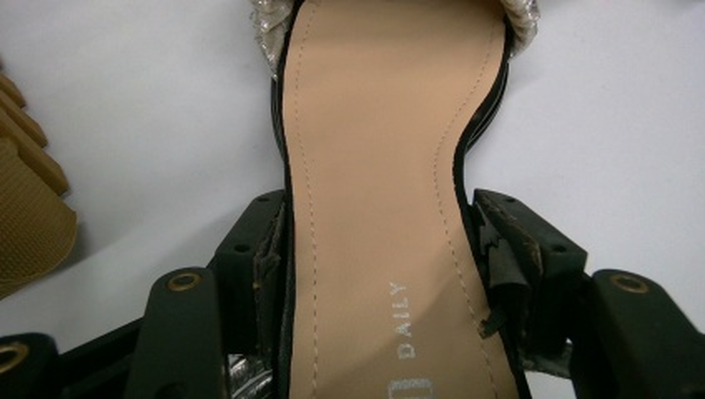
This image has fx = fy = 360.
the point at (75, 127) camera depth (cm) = 12.5
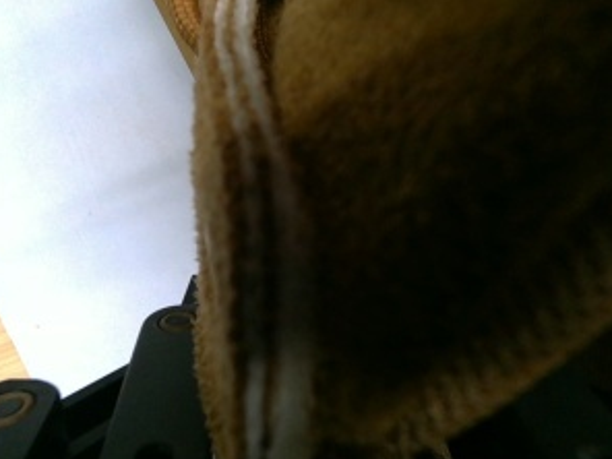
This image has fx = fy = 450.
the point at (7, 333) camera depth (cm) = 18.3
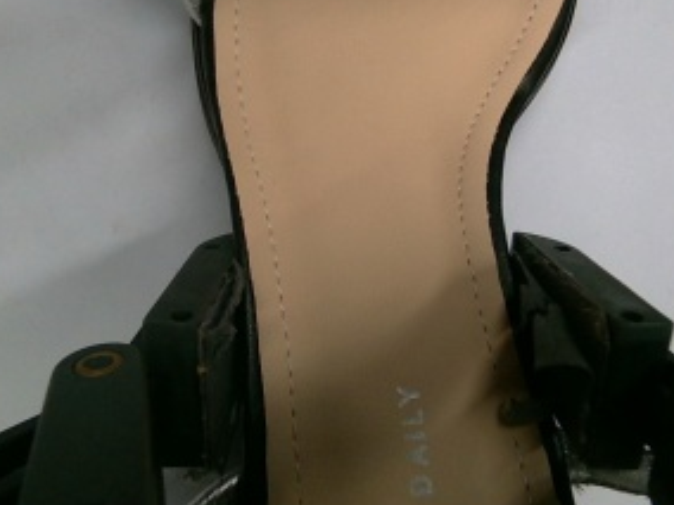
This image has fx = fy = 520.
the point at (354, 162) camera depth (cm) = 9.3
